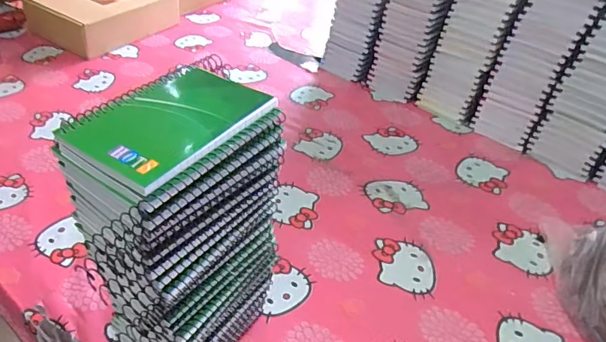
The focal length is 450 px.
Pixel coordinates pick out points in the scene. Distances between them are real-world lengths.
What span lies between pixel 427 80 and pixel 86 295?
2.208ft

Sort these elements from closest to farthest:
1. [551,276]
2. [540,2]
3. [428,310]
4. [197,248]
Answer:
[197,248], [428,310], [551,276], [540,2]

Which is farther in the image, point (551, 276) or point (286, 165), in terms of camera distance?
point (286, 165)

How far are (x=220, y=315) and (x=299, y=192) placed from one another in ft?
1.005

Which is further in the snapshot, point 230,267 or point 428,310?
point 428,310

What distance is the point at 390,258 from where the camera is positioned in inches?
22.74

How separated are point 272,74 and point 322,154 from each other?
265 mm

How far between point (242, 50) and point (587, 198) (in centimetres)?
66.6

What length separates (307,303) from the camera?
507mm

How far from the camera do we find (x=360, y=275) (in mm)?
550

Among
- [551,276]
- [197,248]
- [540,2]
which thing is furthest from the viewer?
[540,2]

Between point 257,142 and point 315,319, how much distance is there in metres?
0.259

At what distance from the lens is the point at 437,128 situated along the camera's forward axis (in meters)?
0.828

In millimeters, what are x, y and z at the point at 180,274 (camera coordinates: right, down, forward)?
(-83, 70, 296)

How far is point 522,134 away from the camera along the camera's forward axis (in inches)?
31.75

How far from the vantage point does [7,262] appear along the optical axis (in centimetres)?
47.2

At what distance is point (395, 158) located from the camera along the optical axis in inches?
29.72

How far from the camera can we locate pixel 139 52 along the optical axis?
93.2 cm

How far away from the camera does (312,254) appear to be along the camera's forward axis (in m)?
0.564

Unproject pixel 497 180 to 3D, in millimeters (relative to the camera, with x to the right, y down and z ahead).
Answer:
(289, 16, 742)

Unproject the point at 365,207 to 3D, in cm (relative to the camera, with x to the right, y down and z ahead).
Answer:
(8.4, 5.1, 65.1)

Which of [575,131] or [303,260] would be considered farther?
[575,131]

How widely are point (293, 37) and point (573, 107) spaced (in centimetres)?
57.6
